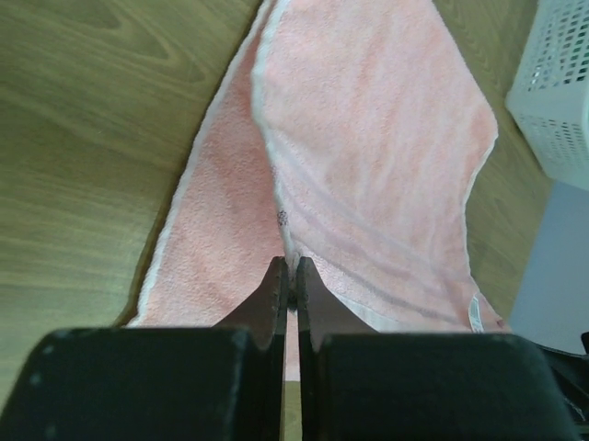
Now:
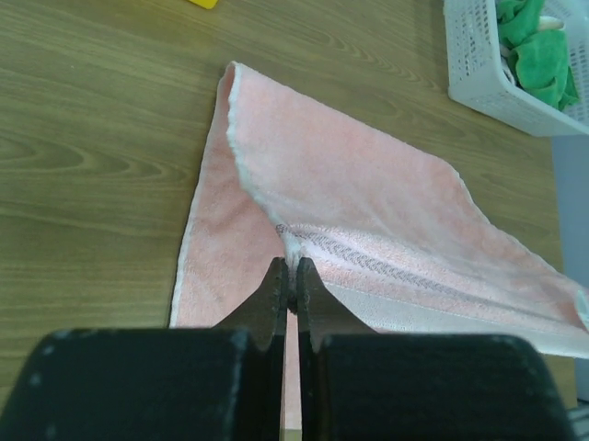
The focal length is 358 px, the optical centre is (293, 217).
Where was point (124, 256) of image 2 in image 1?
[70, 172]
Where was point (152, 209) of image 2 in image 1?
[136, 112]
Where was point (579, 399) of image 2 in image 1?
hidden
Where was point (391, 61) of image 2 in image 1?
[475, 33]
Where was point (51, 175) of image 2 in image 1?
out of view
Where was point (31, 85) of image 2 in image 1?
out of view
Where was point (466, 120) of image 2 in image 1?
[506, 136]
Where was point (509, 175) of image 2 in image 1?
[513, 208]
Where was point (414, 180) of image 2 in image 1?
[447, 186]
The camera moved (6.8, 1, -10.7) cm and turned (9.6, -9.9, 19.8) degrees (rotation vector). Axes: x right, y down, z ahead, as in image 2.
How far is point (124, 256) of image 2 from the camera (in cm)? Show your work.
Same point in image 1: (70, 172)
Lens distortion: small
Without the rotation = (70, 172) rotated by (-9.6, 9.9, -19.8) degrees = (154, 295)
Parallax in y = 295 - 256 = 39 px
Pixels from centre = 295 - 217 = 78 px
Depth = (focal length * move down - pixels from centre * move ahead) / parallax = (358 * 1 - 78 * (-10.7)) / 39 = (358 - (-834.6)) / 39 = 1192.6 / 39 = 30.6 cm
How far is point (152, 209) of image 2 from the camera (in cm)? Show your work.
Same point in image 1: (136, 112)
Lens distortion: small
Without the rotation = (136, 112) rotated by (-9.6, 9.9, -19.8) degrees = (193, 222)
Parallax in x = 193 - 152 = 41 px
Pixels from centre = 193 - 293 = -100 px
Depth = (focal length * move right - pixels from centre * move ahead) / parallax = (358 * 6.8 - (-100) * (-10.7)) / 41 = (2434.4 - 1070) / 41 = 1364.4 / 41 = 33.3 cm
